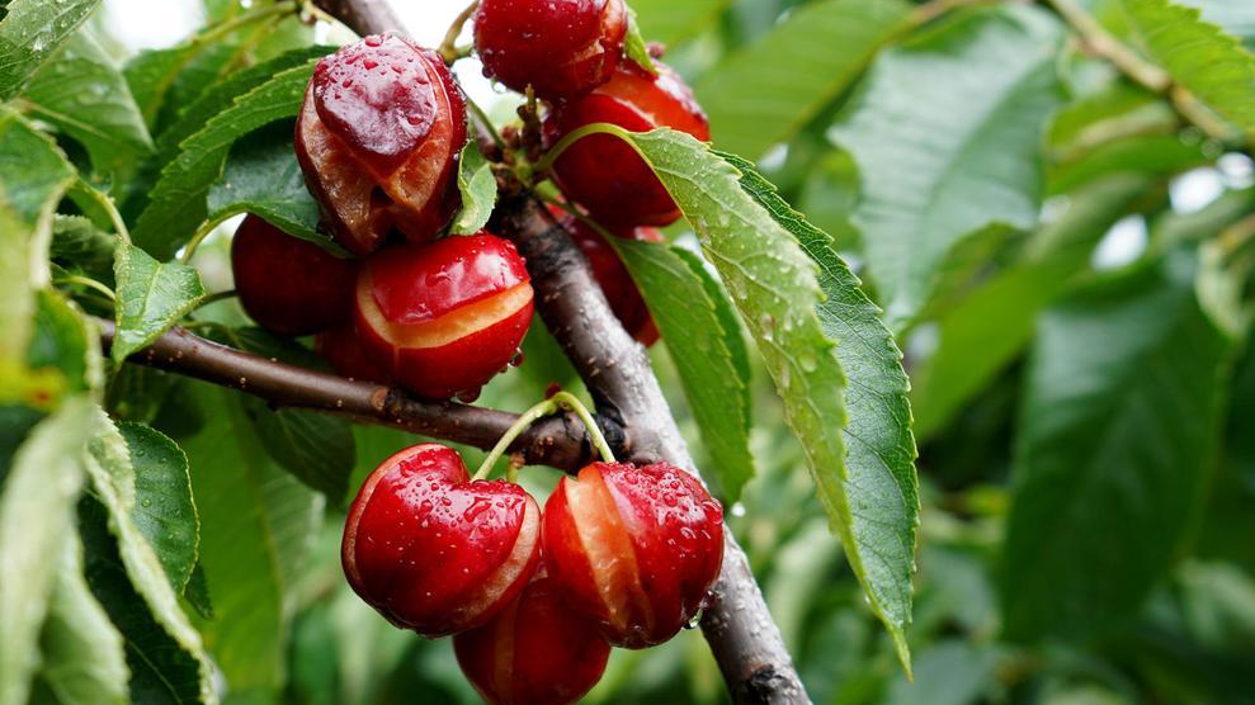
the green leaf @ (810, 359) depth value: 204 millimetres.
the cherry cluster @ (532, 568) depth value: 227 millimetres.
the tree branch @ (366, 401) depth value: 235 millimetres.
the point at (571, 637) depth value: 229 millimetres.
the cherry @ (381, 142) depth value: 219 millimetres.
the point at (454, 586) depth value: 219 millimetres.
